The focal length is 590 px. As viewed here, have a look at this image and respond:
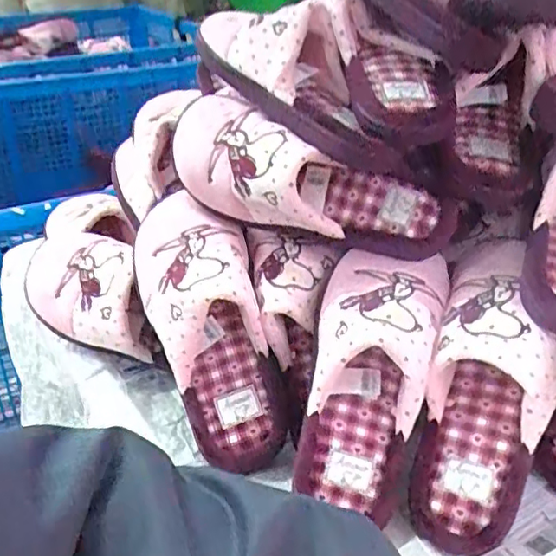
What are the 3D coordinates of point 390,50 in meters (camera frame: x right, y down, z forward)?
(0.091, -0.185, 0.481)

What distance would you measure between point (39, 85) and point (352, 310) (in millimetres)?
1063

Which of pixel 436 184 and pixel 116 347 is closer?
pixel 436 184

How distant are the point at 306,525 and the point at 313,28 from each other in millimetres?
382

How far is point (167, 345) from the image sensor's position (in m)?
0.48

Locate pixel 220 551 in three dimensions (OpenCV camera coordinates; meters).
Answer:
(-0.024, 0.112, 0.242)

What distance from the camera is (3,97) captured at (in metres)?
1.22

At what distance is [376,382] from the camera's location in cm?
45.1

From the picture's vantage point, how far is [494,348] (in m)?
0.41

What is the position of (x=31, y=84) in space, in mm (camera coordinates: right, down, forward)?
(-517, -406, 1239)

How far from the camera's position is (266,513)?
0.26m

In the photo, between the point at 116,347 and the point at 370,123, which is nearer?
the point at 370,123

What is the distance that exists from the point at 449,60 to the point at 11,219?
1.958 ft

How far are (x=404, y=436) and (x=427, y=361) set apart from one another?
0.06 m

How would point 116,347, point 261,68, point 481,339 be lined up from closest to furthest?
point 481,339 → point 261,68 → point 116,347

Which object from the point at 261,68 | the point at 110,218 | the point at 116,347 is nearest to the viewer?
the point at 261,68

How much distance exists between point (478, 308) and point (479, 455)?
10.6cm

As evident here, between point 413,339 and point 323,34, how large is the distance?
0.26 meters

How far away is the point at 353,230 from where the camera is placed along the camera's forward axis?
1.586 feet

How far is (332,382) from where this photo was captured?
436mm

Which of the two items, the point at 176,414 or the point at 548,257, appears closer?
the point at 548,257

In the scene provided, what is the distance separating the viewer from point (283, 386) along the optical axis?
0.49 m

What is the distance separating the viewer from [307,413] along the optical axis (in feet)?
1.46
